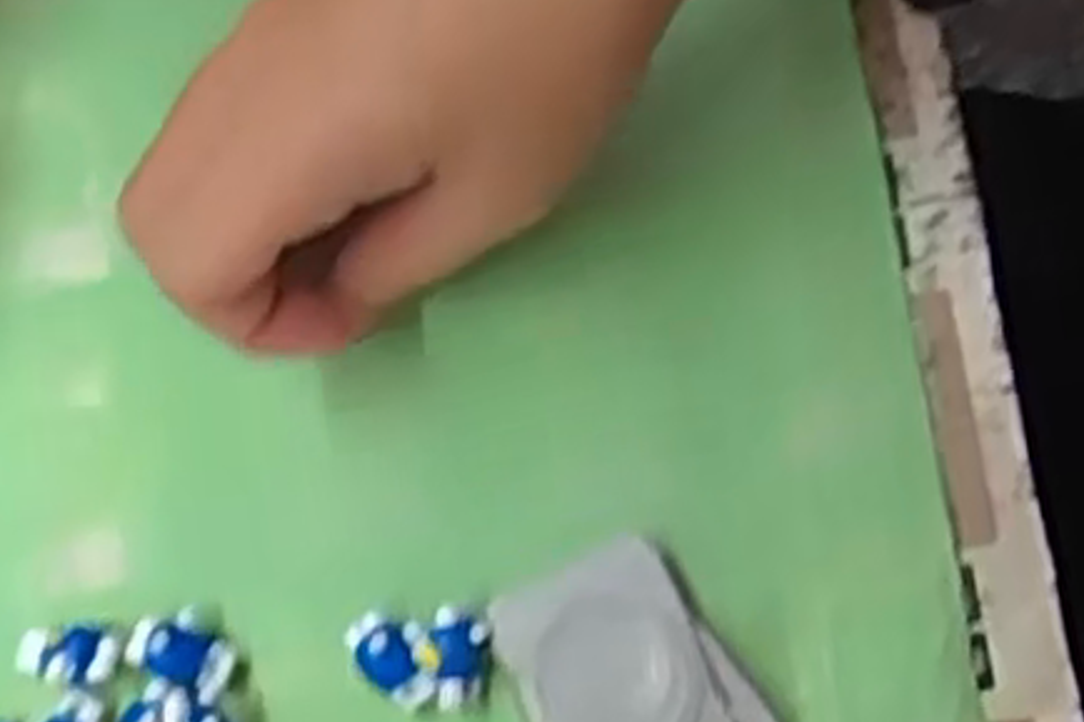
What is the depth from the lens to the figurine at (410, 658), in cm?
35.8
